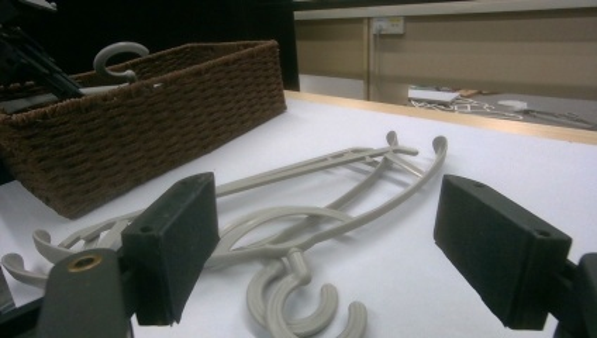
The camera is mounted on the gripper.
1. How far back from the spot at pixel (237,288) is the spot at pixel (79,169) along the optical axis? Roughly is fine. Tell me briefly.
Looks like 10 centimetres.
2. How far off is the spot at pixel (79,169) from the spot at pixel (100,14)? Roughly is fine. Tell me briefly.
About 36 centimetres.
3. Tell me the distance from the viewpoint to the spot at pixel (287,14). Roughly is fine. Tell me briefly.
80 centimetres from the camera.
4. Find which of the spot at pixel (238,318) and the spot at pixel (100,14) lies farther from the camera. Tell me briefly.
It's the spot at pixel (100,14).
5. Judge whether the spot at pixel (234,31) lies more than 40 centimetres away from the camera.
yes
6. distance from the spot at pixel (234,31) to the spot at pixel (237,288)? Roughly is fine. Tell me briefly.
~64 centimetres
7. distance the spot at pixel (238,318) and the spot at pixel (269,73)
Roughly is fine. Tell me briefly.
Just about 40 centimetres.
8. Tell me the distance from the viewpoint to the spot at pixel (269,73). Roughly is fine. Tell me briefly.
Around 51 centimetres.
